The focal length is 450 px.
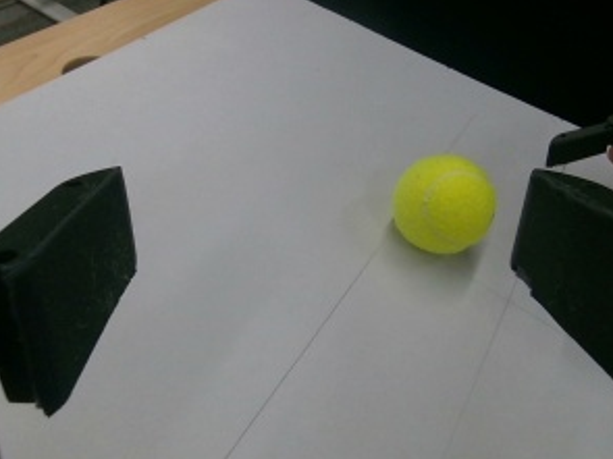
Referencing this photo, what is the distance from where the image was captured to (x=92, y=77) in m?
0.38

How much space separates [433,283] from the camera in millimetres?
309

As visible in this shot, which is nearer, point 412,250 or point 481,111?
point 412,250

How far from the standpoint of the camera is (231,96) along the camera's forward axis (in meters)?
0.40

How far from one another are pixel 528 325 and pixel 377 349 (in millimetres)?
110

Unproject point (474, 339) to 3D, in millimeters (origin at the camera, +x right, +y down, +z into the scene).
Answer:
(107, 70, 288)

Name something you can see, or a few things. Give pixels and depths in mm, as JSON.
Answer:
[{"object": "ball", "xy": [441, 202], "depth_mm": 280}]

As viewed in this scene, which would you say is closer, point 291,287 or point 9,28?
point 291,287

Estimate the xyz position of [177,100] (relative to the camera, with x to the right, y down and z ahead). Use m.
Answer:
(-0.110, -0.110, 0.381)

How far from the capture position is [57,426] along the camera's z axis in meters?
0.21

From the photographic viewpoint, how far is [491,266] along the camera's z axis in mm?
328

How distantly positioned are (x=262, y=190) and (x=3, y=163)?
0.18 m

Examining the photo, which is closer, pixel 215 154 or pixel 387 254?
pixel 387 254

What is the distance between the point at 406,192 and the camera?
29.7 centimetres

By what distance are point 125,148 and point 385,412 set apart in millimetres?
257

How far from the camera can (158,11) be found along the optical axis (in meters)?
0.51

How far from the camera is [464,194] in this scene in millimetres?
279

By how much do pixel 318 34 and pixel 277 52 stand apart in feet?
0.22
